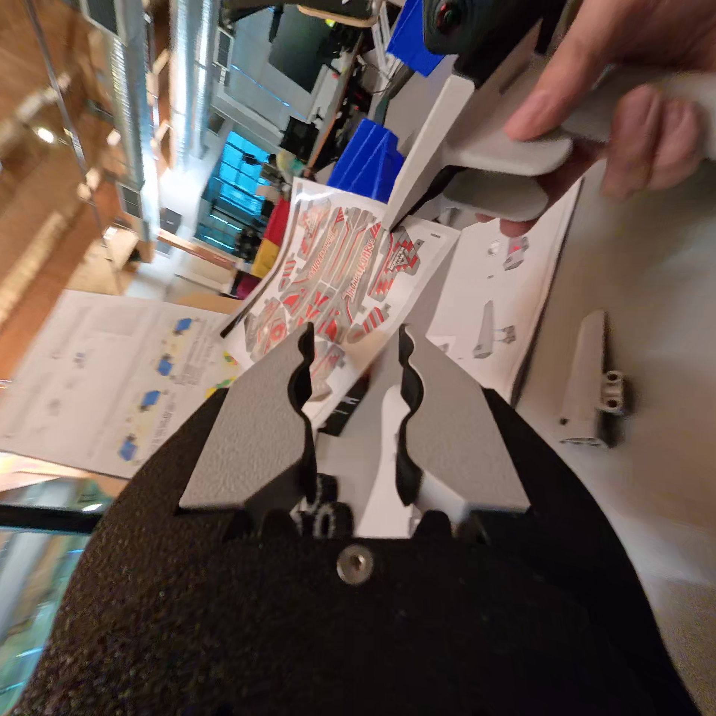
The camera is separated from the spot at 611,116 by 129 millimetres.
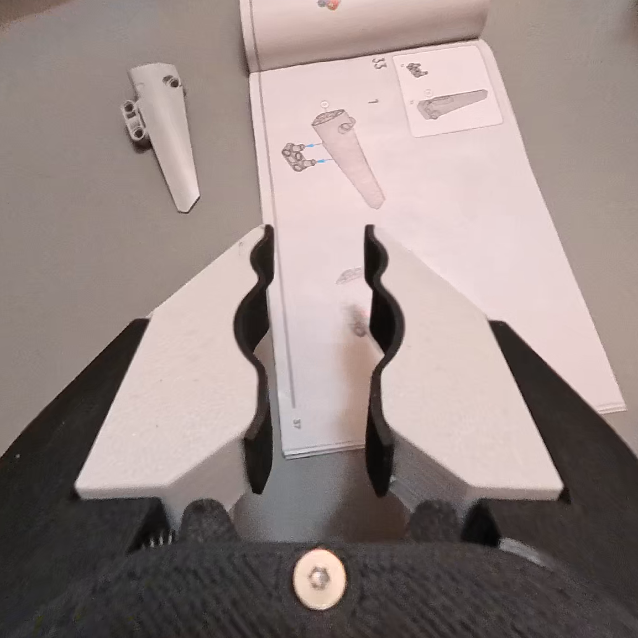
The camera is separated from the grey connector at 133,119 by 216 millimetres.
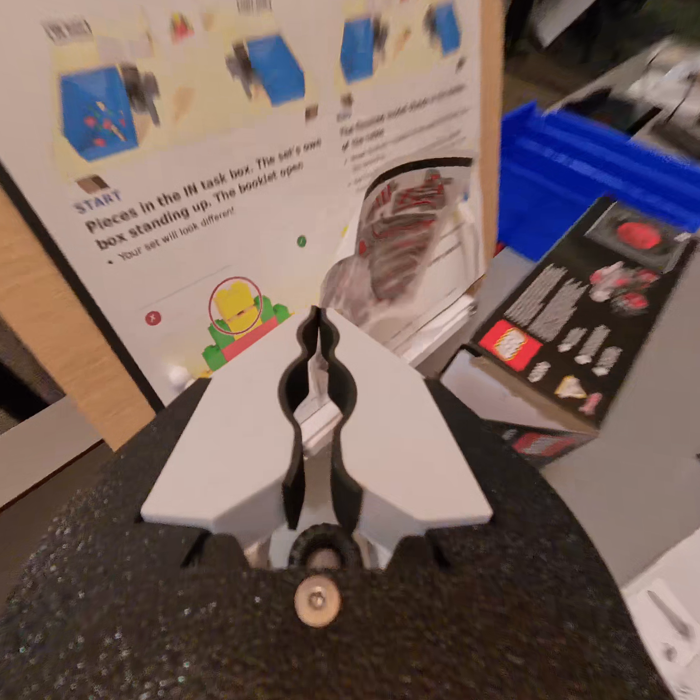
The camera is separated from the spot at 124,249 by 139 millimetres.
